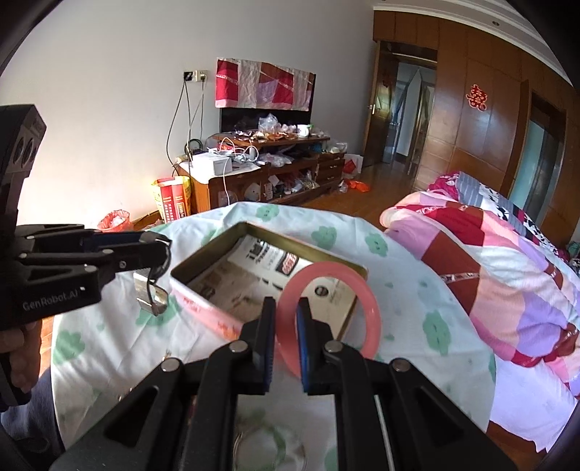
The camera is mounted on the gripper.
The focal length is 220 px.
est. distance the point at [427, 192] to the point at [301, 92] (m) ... 1.3
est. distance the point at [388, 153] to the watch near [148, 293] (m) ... 4.4
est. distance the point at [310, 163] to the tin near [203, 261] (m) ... 1.6
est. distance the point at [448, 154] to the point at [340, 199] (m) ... 1.7
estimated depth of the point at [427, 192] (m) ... 0.9
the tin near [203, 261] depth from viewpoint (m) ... 0.3
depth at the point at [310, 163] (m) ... 1.7
